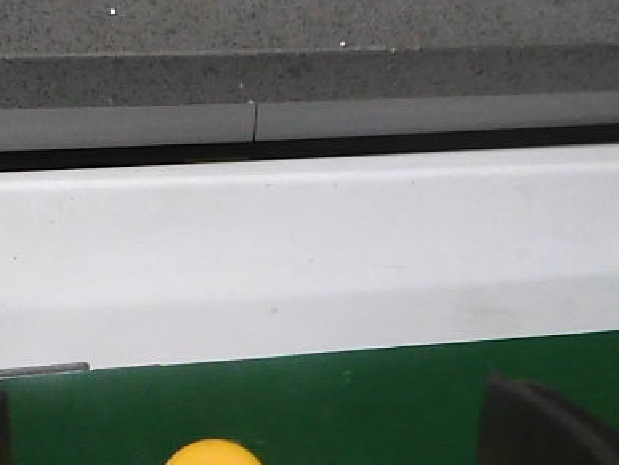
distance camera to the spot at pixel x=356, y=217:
50.8 centimeters.
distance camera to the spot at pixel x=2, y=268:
45.3 centimeters.
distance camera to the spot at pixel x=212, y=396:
34.8 centimeters.
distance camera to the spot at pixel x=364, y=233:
50.1 centimeters.
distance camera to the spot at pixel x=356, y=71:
47.2 centimeters.
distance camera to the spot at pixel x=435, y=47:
46.8 centimeters.
